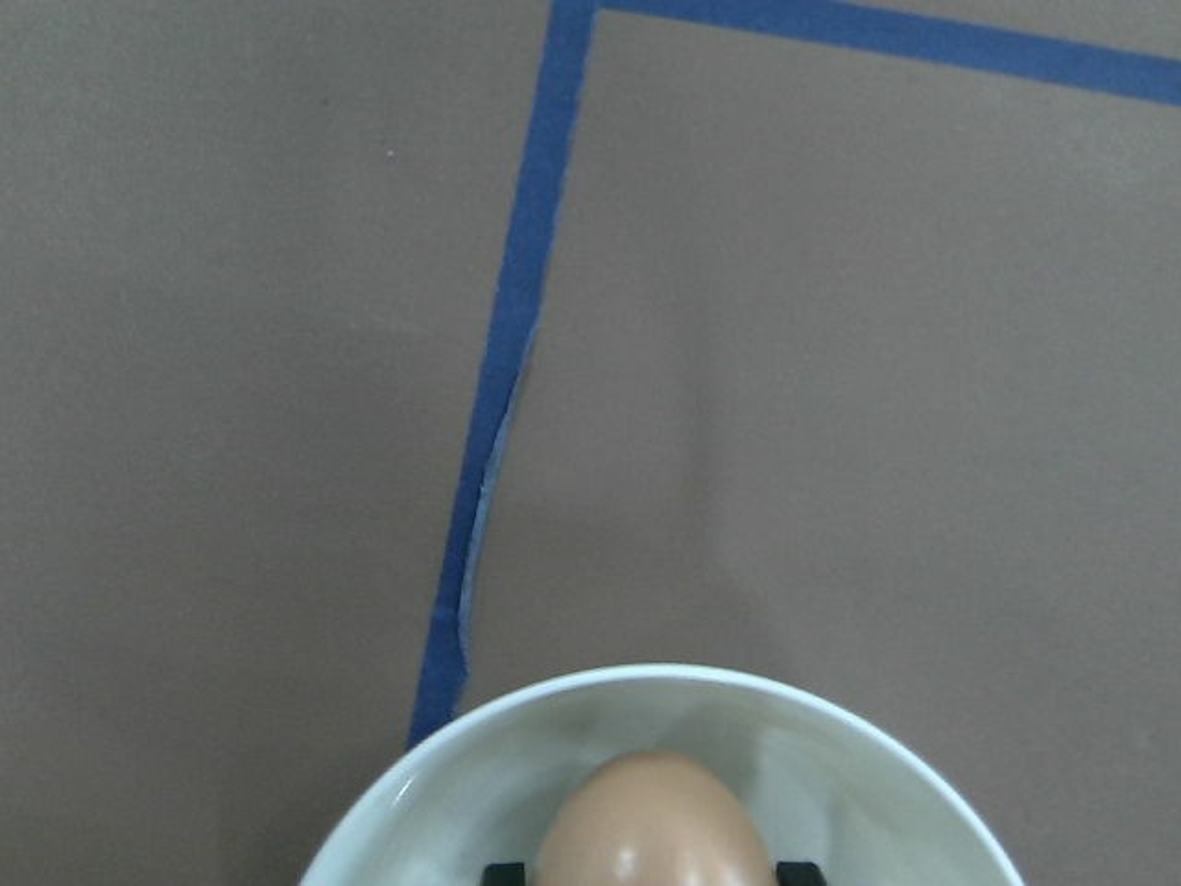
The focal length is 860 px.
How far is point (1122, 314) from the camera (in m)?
0.180
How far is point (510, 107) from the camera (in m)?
0.184
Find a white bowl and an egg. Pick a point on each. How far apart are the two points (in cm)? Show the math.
White bowl: pixel (838, 798), depth ≈ 15.3 cm
Egg: pixel (654, 820), depth ≈ 14.5 cm
Gap in the image plane ≈ 3.4 cm
Depth gap = 15.3 - 14.5 = 0.8 cm
Straight-line distance = √(gap in the image plane² + depth gap²) = √(3.4² + 0.8²) = 3.5 cm
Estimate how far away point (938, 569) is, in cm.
17.6
